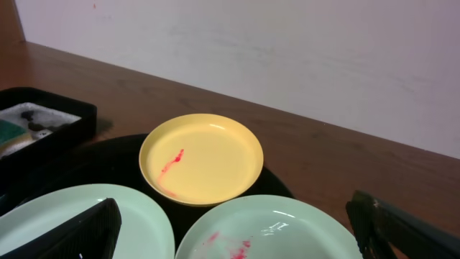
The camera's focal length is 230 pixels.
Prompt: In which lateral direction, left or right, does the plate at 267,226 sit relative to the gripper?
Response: right

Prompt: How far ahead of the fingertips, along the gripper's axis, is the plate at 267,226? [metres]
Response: 0.130

